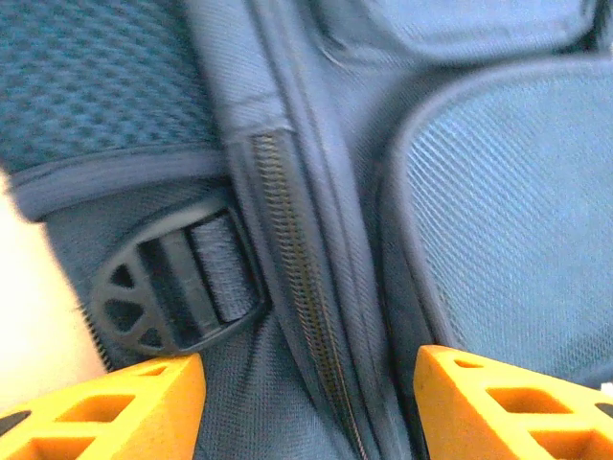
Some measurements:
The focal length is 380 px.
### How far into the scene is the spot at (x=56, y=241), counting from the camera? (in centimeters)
approximately 8.1cm

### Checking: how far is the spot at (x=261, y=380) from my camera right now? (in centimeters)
approximately 9.6cm

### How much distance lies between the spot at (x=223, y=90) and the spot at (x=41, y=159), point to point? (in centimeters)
approximately 3.9cm

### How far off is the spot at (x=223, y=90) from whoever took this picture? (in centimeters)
approximately 7.6cm

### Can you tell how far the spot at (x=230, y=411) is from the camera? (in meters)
approximately 0.095m

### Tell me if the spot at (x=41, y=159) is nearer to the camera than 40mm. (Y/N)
N

